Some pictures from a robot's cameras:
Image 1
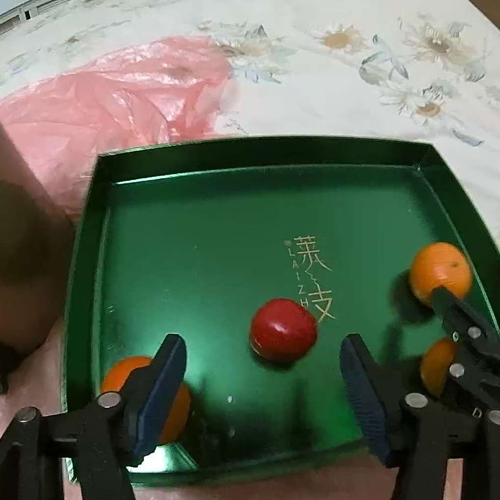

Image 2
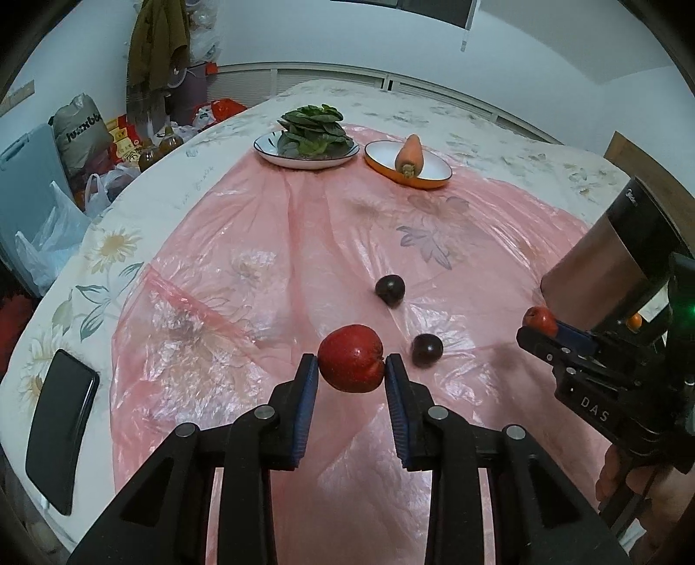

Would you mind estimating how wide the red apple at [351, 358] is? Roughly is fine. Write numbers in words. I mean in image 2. three centimetres
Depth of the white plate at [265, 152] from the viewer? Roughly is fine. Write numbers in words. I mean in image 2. thirty-eight centimetres
